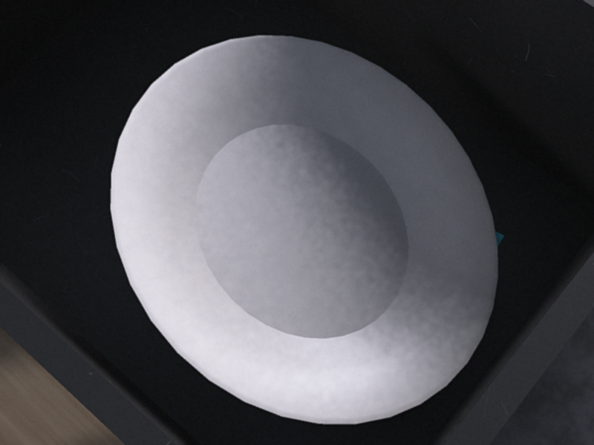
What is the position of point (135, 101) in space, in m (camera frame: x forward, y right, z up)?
(0.576, -0.111, 0.083)

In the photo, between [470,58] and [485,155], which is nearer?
[470,58]

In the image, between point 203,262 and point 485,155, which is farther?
point 485,155

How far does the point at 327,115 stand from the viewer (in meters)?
0.474

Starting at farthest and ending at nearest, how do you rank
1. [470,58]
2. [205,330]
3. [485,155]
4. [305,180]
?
[485,155] → [470,58] → [305,180] → [205,330]

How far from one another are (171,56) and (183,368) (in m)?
0.219

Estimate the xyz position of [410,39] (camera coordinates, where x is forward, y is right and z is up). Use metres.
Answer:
(0.535, 0.073, 0.117)

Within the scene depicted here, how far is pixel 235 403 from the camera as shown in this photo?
1.656 ft

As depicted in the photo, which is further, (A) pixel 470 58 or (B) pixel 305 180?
(A) pixel 470 58

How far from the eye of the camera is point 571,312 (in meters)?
0.346

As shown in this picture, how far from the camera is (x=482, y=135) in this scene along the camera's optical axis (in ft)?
1.826

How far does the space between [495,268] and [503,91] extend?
0.381 ft

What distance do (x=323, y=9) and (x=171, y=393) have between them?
0.281 metres

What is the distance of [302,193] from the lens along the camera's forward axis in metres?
0.452

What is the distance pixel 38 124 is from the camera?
573 millimetres

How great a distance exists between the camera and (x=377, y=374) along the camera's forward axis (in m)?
0.415

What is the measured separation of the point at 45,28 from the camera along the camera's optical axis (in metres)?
0.584

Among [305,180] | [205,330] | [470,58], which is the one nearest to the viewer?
[205,330]

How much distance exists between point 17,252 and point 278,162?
0.654 ft

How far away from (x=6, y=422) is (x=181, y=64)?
0.809ft

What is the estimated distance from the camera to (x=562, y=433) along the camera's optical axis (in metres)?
0.494

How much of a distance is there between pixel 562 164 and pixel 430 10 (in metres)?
0.128

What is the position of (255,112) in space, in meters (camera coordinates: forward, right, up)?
(0.457, -0.022, 0.060)
